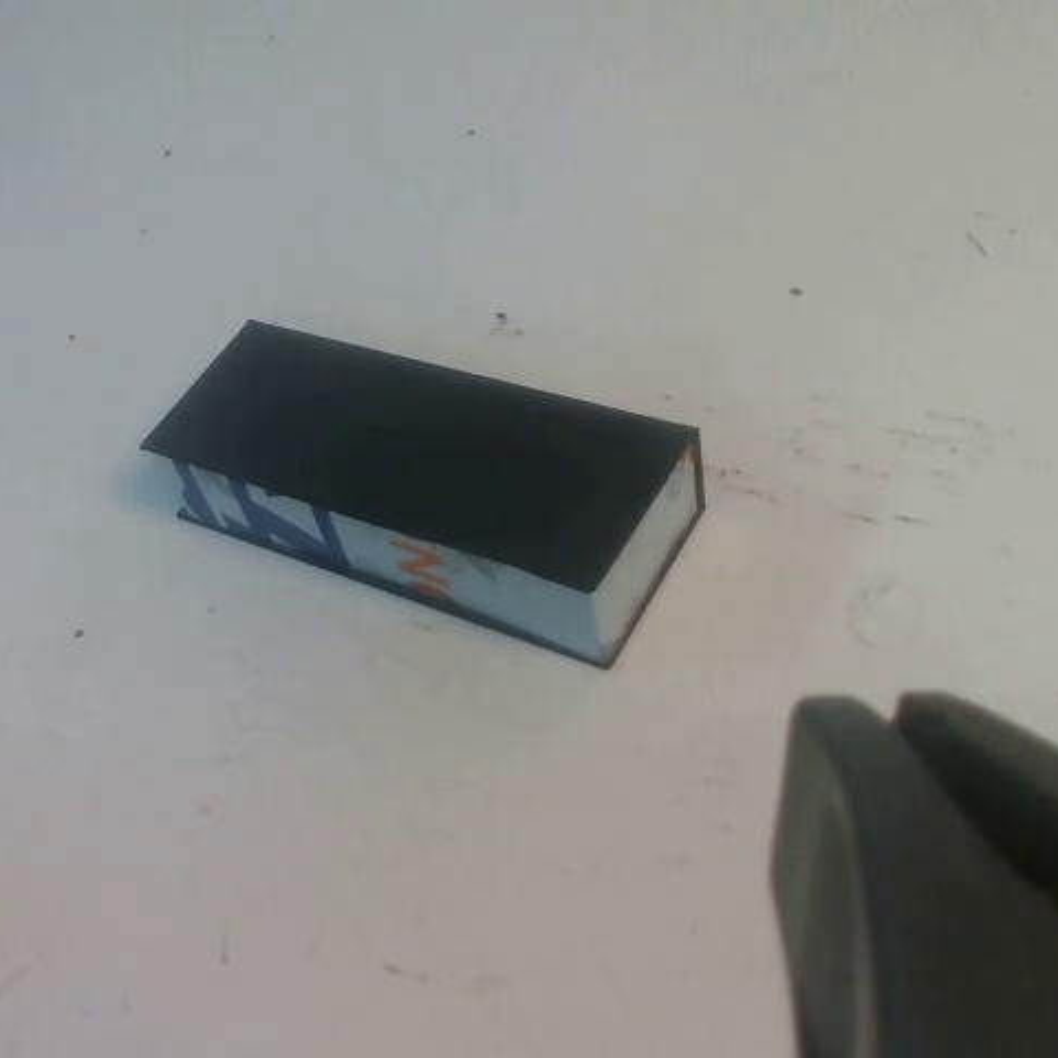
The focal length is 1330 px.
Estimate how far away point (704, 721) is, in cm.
39.0
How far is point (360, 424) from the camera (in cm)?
44.6
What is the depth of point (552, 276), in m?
0.54
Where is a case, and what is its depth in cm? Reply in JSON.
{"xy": [428, 474], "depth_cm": 42.3}
